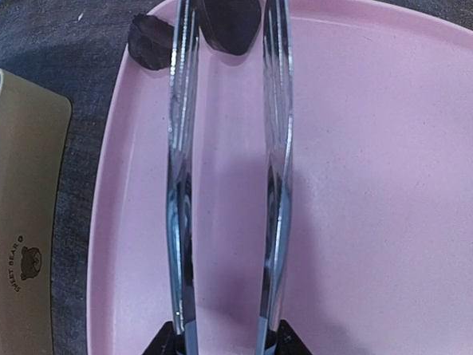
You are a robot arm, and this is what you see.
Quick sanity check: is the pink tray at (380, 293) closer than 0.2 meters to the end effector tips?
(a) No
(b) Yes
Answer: (b) Yes
